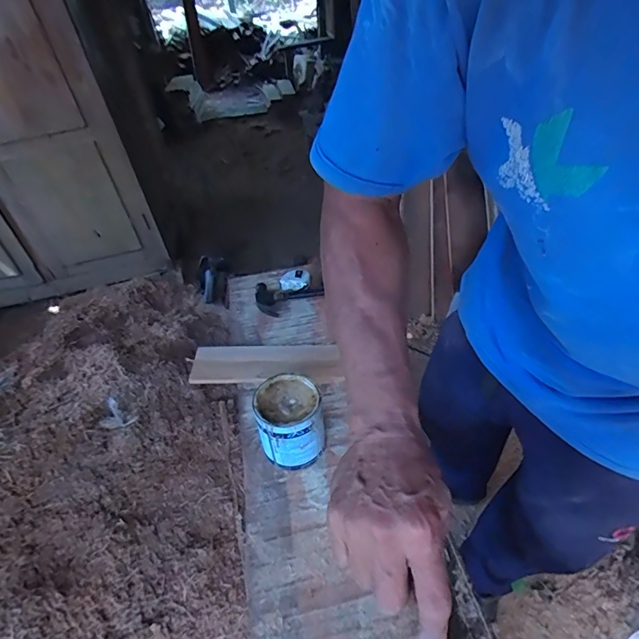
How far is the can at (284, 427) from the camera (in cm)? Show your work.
Endpoints: (289, 373), (290, 470)
Real size ≈ 15.9 cm
Size in pixels = sqrt((290 - 289)^2 + (470 - 373)^2) = 97 px
Focal length ≈ 440 px
Depth = focal length * real size / size in pixels = 440 * 15.9 / 97 = 72.1 cm
